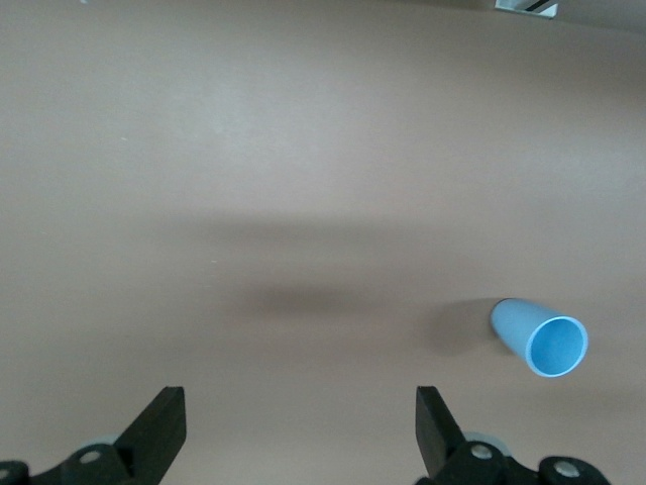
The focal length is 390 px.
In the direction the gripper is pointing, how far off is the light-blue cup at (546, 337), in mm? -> 327 mm or so.
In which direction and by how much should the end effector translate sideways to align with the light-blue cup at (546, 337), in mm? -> 291 mm right.
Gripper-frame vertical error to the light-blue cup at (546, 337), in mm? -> Shift 83 mm down.
